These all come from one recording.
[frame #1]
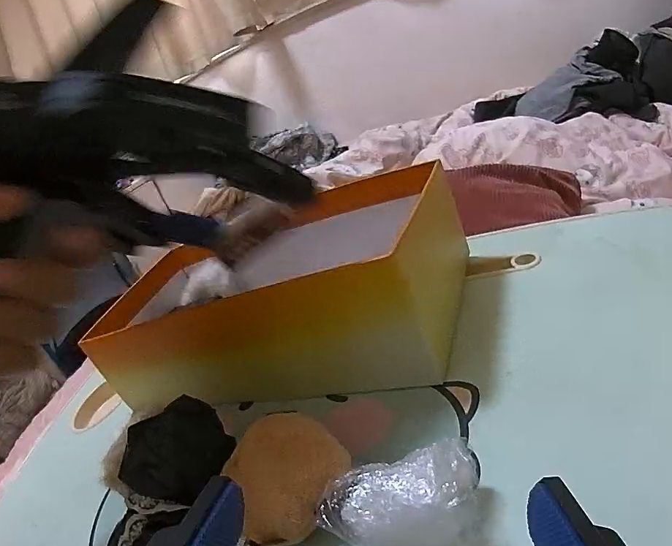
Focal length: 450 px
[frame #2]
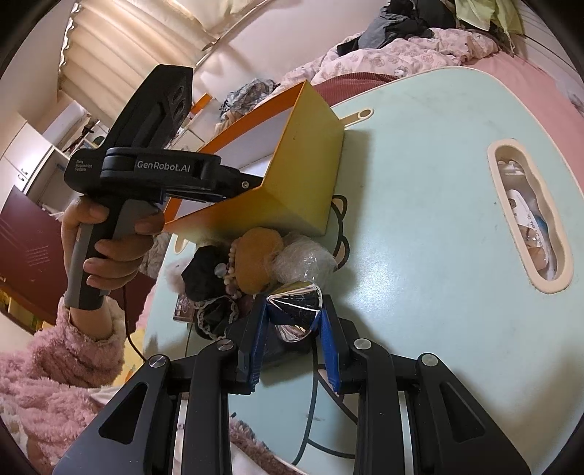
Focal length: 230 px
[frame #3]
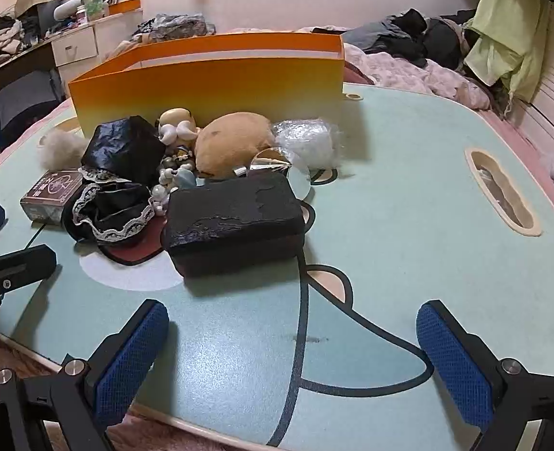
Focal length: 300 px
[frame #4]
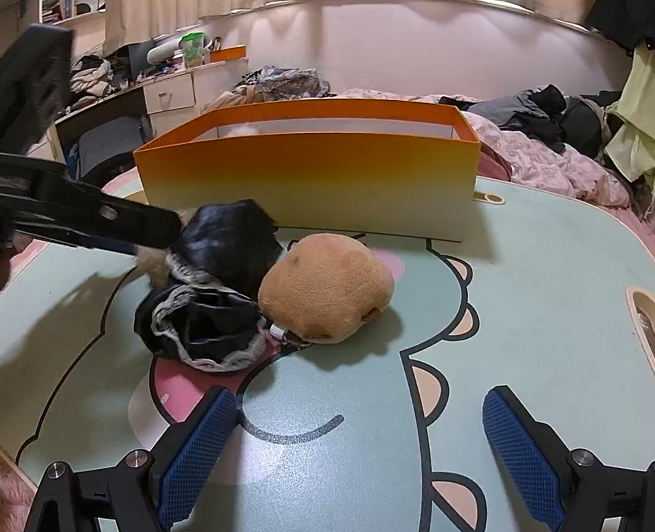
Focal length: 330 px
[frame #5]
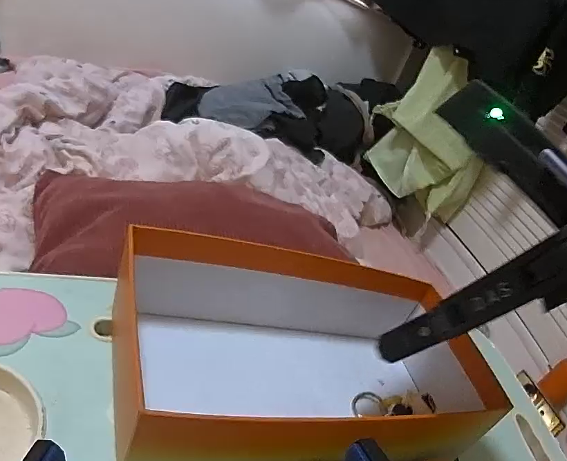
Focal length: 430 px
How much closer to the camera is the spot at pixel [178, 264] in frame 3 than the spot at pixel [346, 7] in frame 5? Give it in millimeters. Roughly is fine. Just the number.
1216
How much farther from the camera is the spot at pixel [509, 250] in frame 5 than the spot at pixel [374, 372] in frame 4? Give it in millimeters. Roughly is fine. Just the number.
857
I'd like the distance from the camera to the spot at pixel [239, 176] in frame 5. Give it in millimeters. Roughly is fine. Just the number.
687
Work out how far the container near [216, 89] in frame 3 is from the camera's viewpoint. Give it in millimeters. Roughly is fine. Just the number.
177
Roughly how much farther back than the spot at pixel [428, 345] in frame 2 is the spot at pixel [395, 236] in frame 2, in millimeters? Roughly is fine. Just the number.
43
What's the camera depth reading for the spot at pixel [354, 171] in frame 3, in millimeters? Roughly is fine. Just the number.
182
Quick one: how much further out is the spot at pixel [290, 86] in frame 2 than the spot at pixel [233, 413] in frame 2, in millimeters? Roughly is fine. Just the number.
595
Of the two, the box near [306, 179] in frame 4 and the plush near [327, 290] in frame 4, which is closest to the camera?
plush
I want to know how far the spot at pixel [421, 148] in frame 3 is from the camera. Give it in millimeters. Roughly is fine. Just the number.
204
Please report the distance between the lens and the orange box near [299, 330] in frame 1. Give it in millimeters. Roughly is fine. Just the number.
191
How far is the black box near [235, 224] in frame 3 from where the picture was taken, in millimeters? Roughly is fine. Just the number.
112
